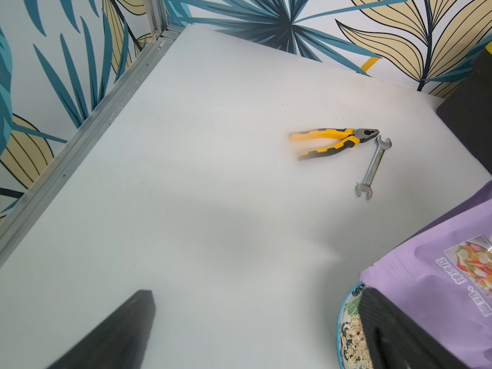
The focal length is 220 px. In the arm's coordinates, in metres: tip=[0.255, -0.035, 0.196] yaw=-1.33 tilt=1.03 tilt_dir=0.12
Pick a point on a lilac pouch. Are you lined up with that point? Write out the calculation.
Lilac pouch: pixel (474, 276)
Going straight down, the gripper lands at: (226, 308)
Gap right in the image: about 0.178 m
Gap up in the image: about 0.016 m
Image right, in the arm's axes = (cos(yaw), sin(yaw)) = (cos(-1.33), sin(-1.33)) = (0.238, -0.971)
Image up, in the arm's axes = (-sin(yaw), cos(yaw)) = (0.971, 0.238)
Move = gap right * image right + gap up * image up = 0.178 * (0.238, -0.971) + 0.016 * (0.971, 0.238) = (0.058, -0.169) m
Goal = tip + move = (0.255, -0.035) + (0.058, -0.169) = (0.313, -0.204) m
Length of the move = sqrt(0.058^2 + (-0.169)^2) = 0.179 m
Lined up (within 0.02 m)? 0.179 >= 0.02, so no
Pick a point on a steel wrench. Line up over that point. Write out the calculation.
Steel wrench: pixel (362, 188)
Going straight down, the gripper lands at: (226, 308)
Gap right in the image: about 0.210 m
Gap up in the image: about 0.159 m
Image right, in the arm's axes = (cos(yaw), sin(yaw)) = (cos(-1.33), sin(-1.33)) = (0.238, -0.971)
Image up, in the arm's axes = (-sin(yaw), cos(yaw)) = (0.971, 0.238)
Move = gap right * image right + gap up * image up = 0.210 * (0.238, -0.971) + 0.159 * (0.971, 0.238) = (0.204, -0.166) m
Goal = tip + move = (0.255, -0.035) + (0.204, -0.166) = (0.459, -0.201) m
Length of the move = sqrt(0.204^2 + (-0.166)^2) = 0.263 m
Lined up before moving (within 0.02 m)? 0.263 >= 0.02, so no
